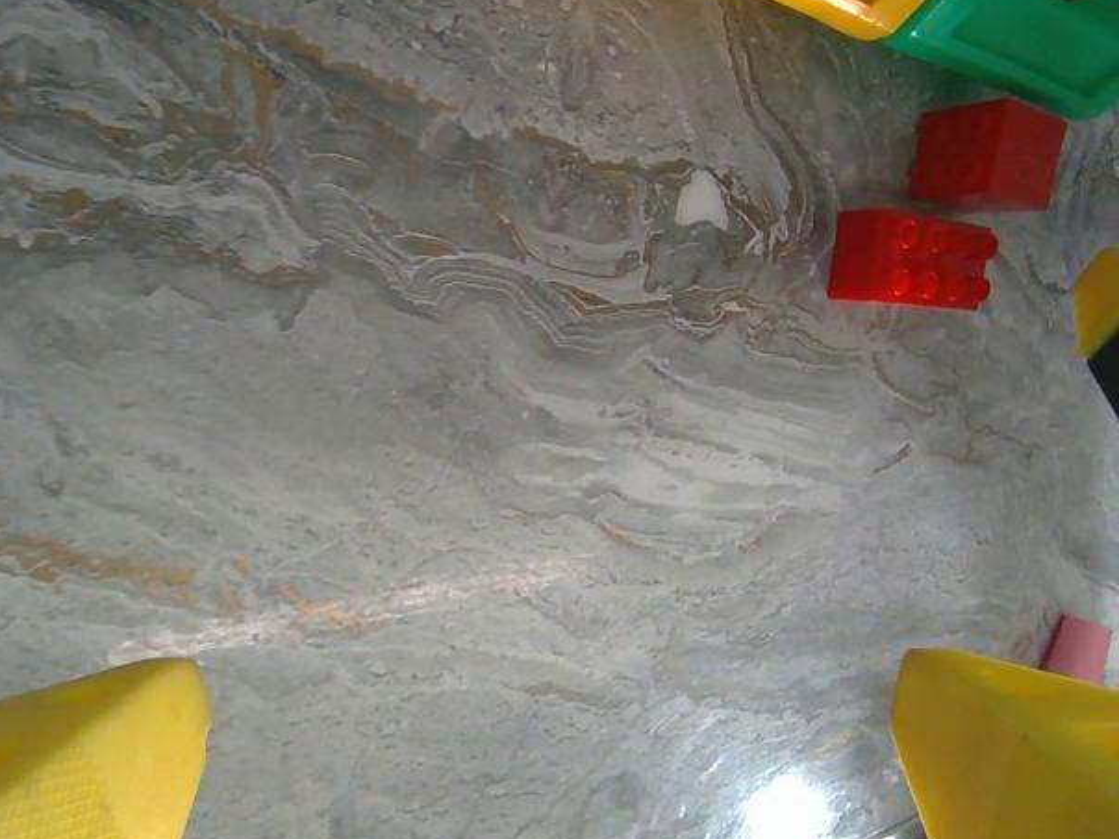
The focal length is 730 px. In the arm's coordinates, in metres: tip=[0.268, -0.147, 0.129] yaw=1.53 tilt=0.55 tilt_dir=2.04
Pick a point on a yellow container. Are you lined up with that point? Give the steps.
Yellow container: at (866, 8)
Going straight down, the gripper lands at: (338, 479)
Offset right in the image ≈ 0.145 m
Offset up in the image ≈ 0.128 m
Image right, in the arm's axes = (cos(yaw), sin(yaw)) = (cos(1.53), sin(1.53)) = (0.041, 0.999)
Image up, in the arm's axes = (-sin(yaw), cos(yaw)) = (-0.999, 0.041)
Move = offset right · image right + offset up · image up = 0.145 · (0.041, 0.999) + 0.128 · (-0.999, 0.041) = (-0.122, 0.150) m
Goal = tip + move = (0.268, -0.147) + (-0.122, 0.150) = (0.146, 0.003) m
Length of the move = √((-0.122)² + 0.150²) = 0.193 m
Lined up (within 0.02 m)? 0.193 ≥ 0.02, so no
